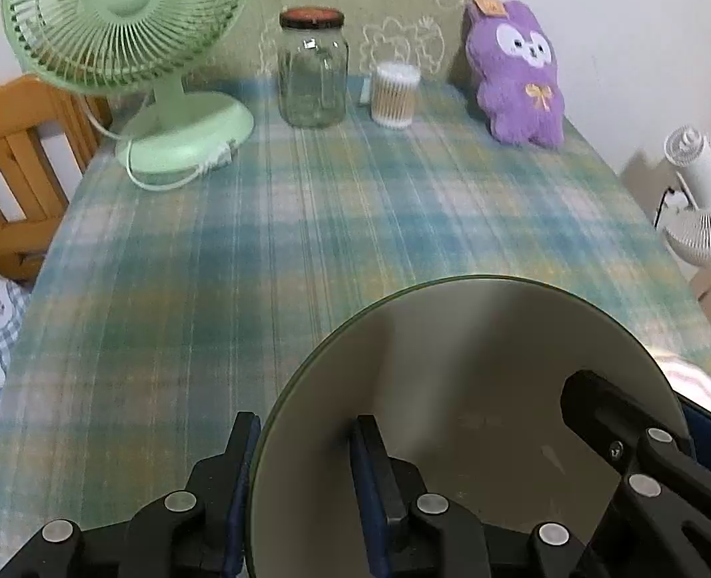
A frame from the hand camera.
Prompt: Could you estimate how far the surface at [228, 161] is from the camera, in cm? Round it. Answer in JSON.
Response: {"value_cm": 41}

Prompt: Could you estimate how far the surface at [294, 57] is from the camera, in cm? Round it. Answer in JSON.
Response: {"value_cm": 39}

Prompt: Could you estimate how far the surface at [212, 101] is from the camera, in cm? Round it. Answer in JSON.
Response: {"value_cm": 46}

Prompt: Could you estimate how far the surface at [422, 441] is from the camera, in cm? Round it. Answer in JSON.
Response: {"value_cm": 14}

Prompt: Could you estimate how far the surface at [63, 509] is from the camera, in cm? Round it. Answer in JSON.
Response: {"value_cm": 19}

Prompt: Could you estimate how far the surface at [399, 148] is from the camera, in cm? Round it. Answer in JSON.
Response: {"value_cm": 46}

